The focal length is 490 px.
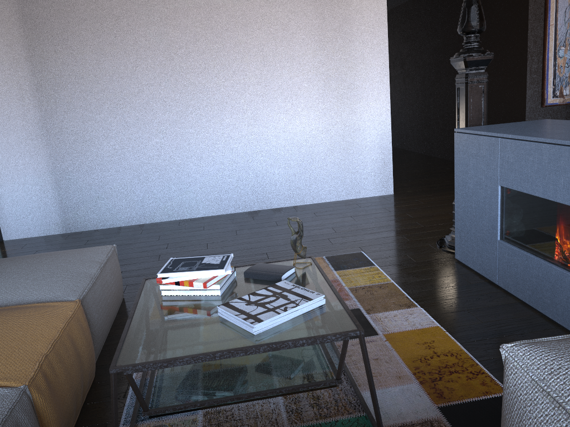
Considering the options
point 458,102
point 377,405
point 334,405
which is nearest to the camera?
point 377,405

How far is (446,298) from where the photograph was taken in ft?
8.65

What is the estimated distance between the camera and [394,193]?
17.4ft

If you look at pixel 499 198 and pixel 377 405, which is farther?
pixel 499 198

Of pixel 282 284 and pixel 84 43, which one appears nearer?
pixel 282 284

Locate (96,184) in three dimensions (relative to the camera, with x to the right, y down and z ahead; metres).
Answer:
(-1.83, -0.31, 4.79)

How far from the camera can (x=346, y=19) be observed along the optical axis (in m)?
4.80

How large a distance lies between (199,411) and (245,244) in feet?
7.08

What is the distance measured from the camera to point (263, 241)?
13.1ft

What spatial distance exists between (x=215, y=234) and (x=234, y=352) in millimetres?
2886

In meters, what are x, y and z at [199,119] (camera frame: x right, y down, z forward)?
(-0.83, -0.94, 4.80)

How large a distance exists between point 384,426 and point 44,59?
4.34 metres

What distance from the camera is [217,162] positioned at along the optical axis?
4.92 m

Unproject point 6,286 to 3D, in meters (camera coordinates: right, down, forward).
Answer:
(-1.28, 0.32, 2.27)

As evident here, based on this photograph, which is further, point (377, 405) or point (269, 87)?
point (269, 87)

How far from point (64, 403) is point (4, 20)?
3987 millimetres

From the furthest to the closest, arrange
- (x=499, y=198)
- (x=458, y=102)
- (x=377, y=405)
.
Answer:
(x=458, y=102) > (x=499, y=198) > (x=377, y=405)

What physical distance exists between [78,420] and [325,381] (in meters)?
0.99

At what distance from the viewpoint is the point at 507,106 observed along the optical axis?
560 cm

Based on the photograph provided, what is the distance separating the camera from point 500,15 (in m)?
5.53

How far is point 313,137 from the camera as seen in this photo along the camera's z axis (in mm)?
5005

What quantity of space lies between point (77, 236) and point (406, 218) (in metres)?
3.07

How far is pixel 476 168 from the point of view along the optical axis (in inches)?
110
